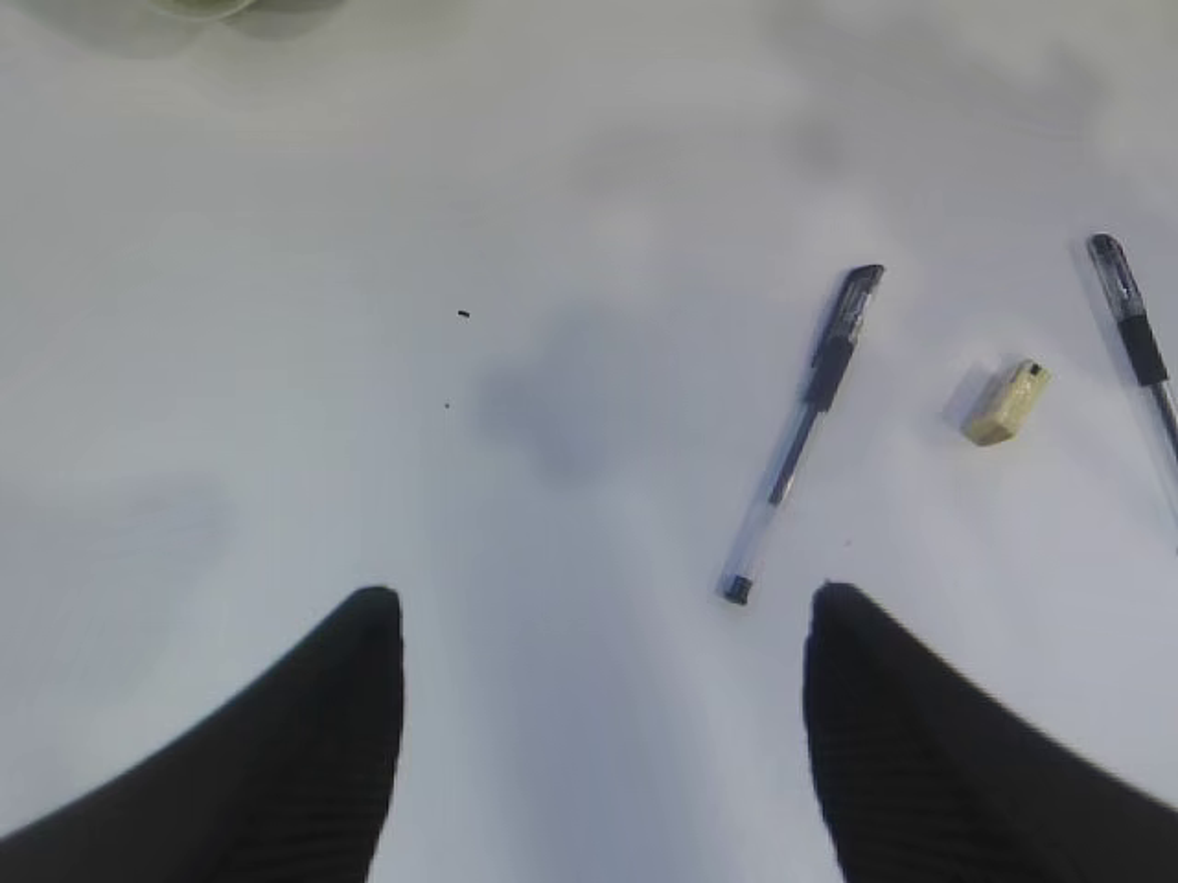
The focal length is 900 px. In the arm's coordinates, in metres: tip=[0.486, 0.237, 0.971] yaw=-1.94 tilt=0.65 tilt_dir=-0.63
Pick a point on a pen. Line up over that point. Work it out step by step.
Pen: pixel (840, 335)
Spot straight below the gripper: (482, 648)
Offset right in the picture ≈ 0.135 m
Offset up in the picture ≈ 0.121 m
Picture right, in the arm's axes = (cos(yaw), sin(yaw)) = (cos(-1.94), sin(-1.94)) = (-0.361, -0.933)
Picture up, in the arm's axes = (-sin(yaw), cos(yaw)) = (0.933, -0.361)
Move = offset right * picture right + offset up * picture up = 0.135 * (-0.361, -0.933) + 0.121 * (0.933, -0.361) = (0.064, -0.170) m
Goal = tip + move = (0.486, 0.237) + (0.064, -0.170) = (0.550, 0.067) m
Distance to move = sqrt(0.064^2 + (-0.170)^2) = 0.182 m
Lined up before the move (within 0.02 m)? 0.182 >= 0.02, so no
